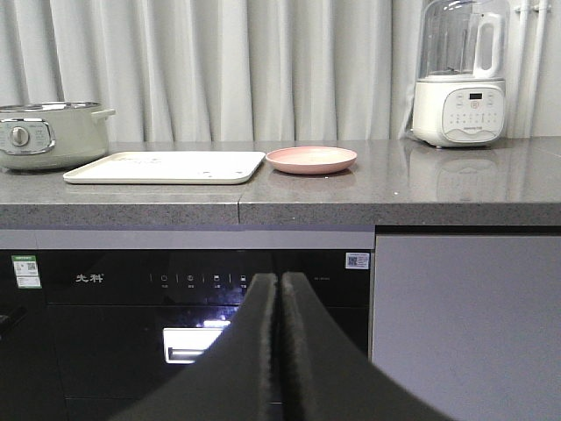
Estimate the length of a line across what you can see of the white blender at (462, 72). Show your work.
True size ≈ 21.8 cm
Edges: (417, 71), (503, 74)
Apparent size = √((503 - 417)² + (74 - 71)²) = 86 px
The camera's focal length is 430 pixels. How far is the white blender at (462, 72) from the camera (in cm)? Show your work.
Depth = focal length · true size / apparent size = 430 · 21.8 / 86 = 109.0 cm
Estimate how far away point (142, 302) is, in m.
0.803
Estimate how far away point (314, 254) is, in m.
0.754
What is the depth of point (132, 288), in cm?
79.6
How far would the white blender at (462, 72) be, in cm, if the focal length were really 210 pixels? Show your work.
Depth = focal length · true size / apparent size = 210 · 21.8 / 86 = 53.2 cm
